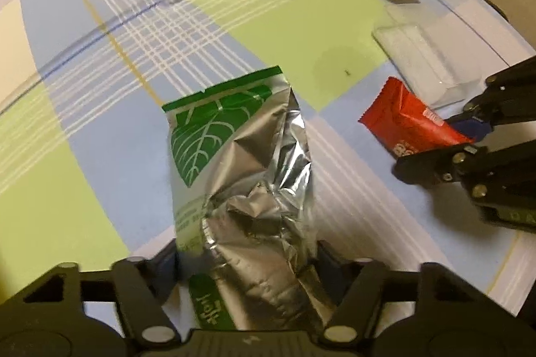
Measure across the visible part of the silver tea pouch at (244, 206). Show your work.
Physical span: about 5.7 cm
Opposite edges: (175, 218), (312, 196)
Span in pixels = sqrt((312 - 175)^2 + (218 - 196)^2) = 139 px
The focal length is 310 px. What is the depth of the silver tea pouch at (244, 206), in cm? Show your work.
Depth = focal length * physical span / span in pixels = 310 * 5.7 / 139 = 12.7 cm
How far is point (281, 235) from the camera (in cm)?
11.7
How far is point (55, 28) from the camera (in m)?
0.230
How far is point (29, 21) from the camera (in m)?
0.236
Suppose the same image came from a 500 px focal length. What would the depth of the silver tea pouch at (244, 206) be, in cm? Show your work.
Depth = focal length * physical span / span in pixels = 500 * 5.7 / 139 = 20.5 cm
